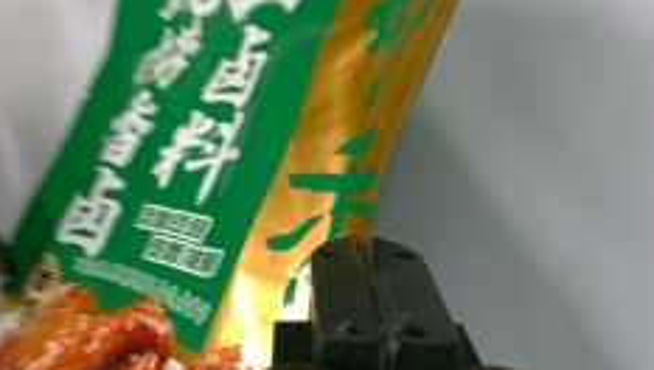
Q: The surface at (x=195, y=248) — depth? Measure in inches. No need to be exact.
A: Approximately 7 inches.
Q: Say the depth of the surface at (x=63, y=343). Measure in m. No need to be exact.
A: Approximately 0.17 metres.
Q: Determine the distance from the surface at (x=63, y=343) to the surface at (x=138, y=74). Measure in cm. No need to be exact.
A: Approximately 9 centimetres.
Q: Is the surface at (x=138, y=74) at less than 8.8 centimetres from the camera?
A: No.
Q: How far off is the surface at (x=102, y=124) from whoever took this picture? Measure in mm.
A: Approximately 197 millimetres.
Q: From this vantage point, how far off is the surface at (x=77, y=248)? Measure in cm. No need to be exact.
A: Approximately 19 centimetres.
